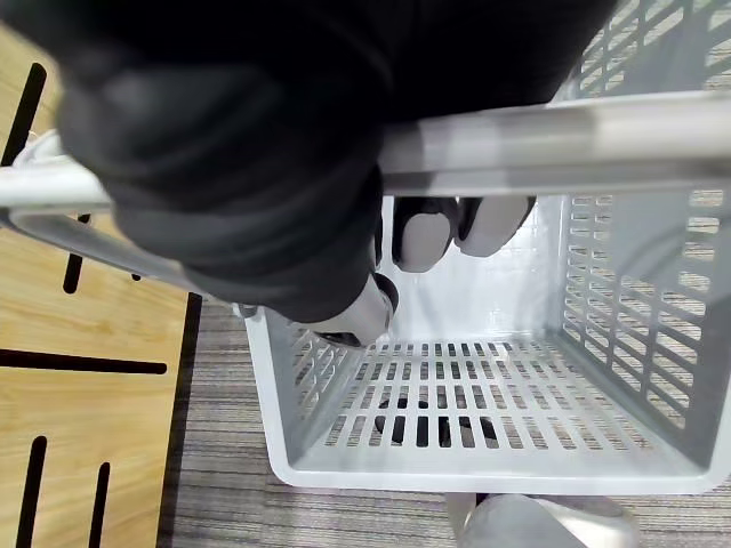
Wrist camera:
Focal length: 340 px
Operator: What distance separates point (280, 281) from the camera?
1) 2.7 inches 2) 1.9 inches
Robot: 1) 2.7 inches
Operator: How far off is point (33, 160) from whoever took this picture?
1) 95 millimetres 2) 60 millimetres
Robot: 1) 95 millimetres
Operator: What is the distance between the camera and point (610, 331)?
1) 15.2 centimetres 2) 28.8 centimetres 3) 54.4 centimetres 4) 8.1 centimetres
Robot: 2) 28.8 centimetres
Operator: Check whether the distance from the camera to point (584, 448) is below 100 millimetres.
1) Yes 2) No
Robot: 2) No
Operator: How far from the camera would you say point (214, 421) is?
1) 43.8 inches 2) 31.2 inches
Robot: 2) 31.2 inches
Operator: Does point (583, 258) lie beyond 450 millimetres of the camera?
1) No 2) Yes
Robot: 1) No
